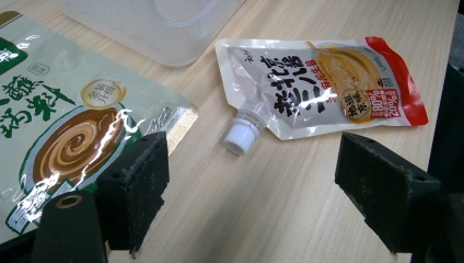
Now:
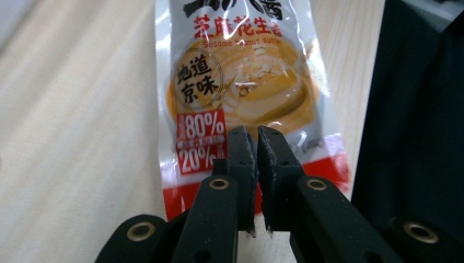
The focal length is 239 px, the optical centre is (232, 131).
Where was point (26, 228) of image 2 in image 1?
[213, 155]
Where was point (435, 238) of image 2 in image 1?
on the gripper
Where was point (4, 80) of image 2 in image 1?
[202, 68]
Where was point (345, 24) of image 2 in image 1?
[418, 72]
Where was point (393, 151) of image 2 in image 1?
[448, 177]
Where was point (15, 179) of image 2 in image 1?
[207, 125]
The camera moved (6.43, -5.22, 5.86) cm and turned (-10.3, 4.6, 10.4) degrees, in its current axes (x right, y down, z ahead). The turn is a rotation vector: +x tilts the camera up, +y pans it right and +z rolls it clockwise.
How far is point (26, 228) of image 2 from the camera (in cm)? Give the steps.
In image 1: (213, 155)
Lens distortion: small
With the camera's turn undone = (213, 155) rotated by (10.3, -4.6, -10.4) degrees = (194, 117)
Parallax in x = 194 - 26 = 168 px
Pixels from centre = 194 - 232 = -38 px
Depth = (focal length * move right - pixels from centre * move ahead) / parallax = (239 * 6.43 - (-38) * 5.86) / 168 = (1536.77 - (-222.68)) / 168 = 1759.45 / 168 = 10.5 cm
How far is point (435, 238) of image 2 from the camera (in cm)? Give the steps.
In image 1: it moves with the camera, so can't triangulate
Depth ≈ 5.3 cm
